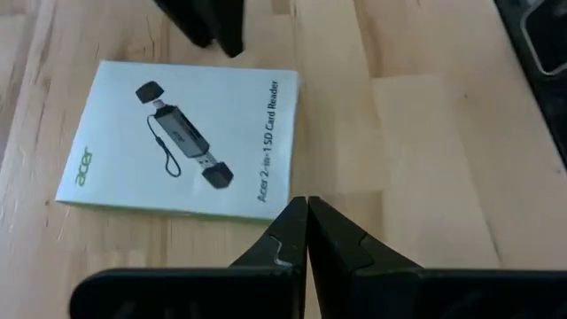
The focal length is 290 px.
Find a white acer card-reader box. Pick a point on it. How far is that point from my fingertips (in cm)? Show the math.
Where the fingertips would meet: at (312, 212), depth ~ 11.0 cm
White acer card-reader box: at (183, 141), depth ~ 15.1 cm
Forward = object depth - fingertip depth = 15.1 - 11.0 = 4.1 cm
Right of the fingertips ~ -6.4 cm
Down from the fingertips ~ -3.0 cm
Distance = sqrt(forward**2 + right**2 + down**2) = sqrt(4.1**2 + (-6.4)**2 + (-3.0)**2) = 8.2 cm
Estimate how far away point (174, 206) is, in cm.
14.0
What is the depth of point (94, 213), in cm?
15.2
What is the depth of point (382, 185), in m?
0.152
